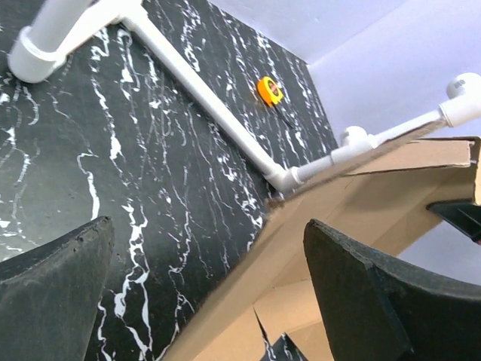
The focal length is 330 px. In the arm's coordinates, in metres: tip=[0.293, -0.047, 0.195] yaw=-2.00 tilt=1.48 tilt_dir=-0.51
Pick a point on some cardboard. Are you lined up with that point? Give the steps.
Cardboard: at (386, 206)
Going straight down, the gripper lands at: (50, 293)
Gap right in the picture ≈ 0.317 m
Gap up in the picture ≈ 0.132 m
Picture right, in the arm's axes = (cos(yaw), sin(yaw)) = (cos(-2.00), sin(-2.00)) = (-0.416, -0.909)
Picture up, in the arm's axes = (-sin(yaw), cos(yaw)) = (0.909, -0.416)
Move = gap right × picture right + gap up × picture up = 0.317 × (-0.416, -0.909) + 0.132 × (0.909, -0.416) = (-0.012, -0.343) m
New position = tip + move = (0.293, -0.047) + (-0.012, -0.343) = (0.281, -0.390) m
Length of the move = √((-0.012)² + (-0.343)²) = 0.343 m
Lined up (within 0.02 m)? 0.343 ≥ 0.02, so no
